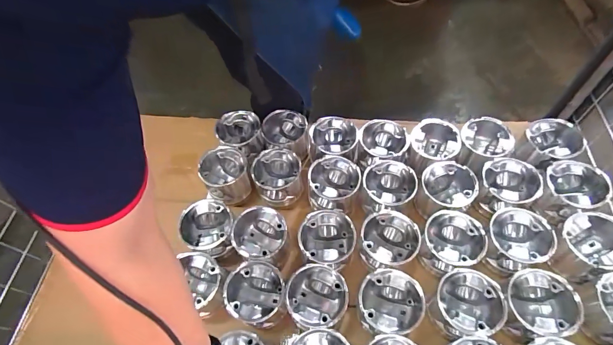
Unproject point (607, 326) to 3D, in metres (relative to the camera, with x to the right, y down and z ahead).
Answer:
(0.433, 0.221, 0.491)

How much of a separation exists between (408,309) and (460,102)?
99.9cm

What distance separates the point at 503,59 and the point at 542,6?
0.329 m

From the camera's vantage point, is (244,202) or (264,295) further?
(244,202)

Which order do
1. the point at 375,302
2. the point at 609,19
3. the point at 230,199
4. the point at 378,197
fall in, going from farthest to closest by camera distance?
the point at 609,19, the point at 230,199, the point at 378,197, the point at 375,302

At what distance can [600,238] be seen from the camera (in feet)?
1.832

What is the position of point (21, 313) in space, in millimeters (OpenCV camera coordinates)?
(-509, 252, 609)

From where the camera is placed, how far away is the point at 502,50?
1.395 m

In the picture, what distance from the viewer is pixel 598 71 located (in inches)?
24.28

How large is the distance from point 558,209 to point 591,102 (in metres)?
0.226

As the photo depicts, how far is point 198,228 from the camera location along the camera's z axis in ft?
2.083

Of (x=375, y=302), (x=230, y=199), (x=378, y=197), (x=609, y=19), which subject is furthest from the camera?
(x=609, y=19)

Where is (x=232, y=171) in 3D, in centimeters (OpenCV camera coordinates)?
(-15.1, -0.1, 69.5)

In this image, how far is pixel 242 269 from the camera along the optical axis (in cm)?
55.3

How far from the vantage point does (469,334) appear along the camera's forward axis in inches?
18.85

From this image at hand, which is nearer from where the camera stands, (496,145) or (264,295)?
(264,295)

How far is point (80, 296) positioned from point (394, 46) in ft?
4.679

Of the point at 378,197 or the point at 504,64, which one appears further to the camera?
the point at 504,64

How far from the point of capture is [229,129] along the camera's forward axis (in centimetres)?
73.3

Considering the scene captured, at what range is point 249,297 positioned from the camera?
0.567 m

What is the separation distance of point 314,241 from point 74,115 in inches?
17.89

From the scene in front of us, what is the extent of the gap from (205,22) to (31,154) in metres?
0.450

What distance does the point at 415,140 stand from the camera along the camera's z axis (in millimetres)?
653
